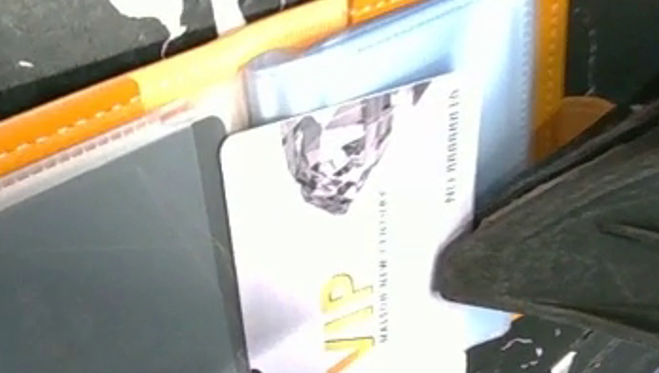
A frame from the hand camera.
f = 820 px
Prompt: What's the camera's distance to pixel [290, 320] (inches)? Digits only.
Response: 6.5

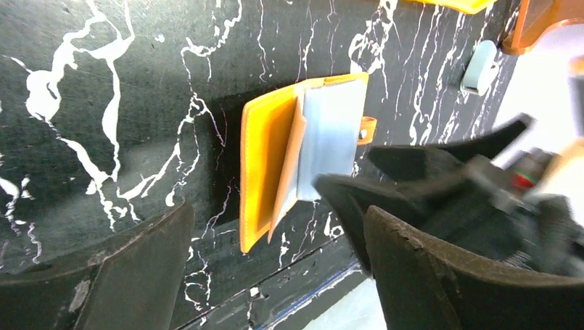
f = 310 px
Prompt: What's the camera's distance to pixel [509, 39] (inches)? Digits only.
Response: 19.7

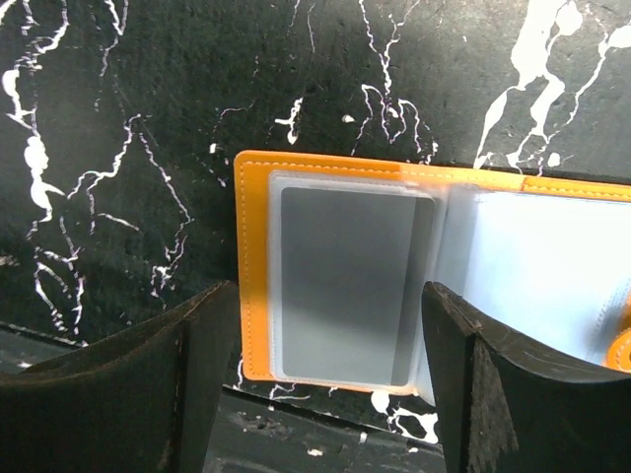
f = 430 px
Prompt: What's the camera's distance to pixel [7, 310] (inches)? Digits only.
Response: 8.2

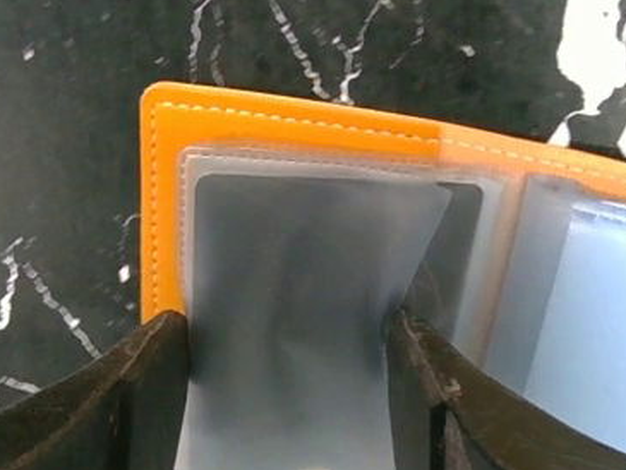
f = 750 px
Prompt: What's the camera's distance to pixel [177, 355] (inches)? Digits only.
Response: 5.4

